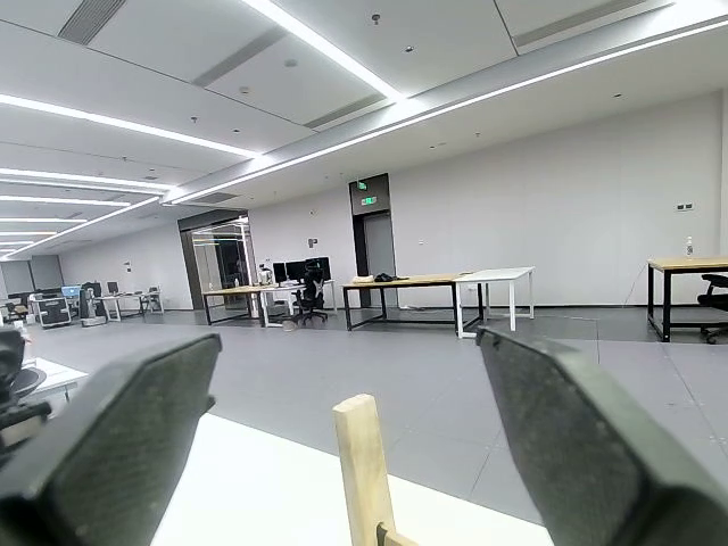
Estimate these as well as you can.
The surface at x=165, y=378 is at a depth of 7.2 centimetres.
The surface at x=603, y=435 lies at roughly 5.5 centimetres from the camera.
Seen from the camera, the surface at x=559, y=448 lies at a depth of 6.4 centimetres.
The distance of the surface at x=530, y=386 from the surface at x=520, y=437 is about 1.3 centimetres.
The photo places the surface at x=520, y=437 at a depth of 7.7 centimetres.
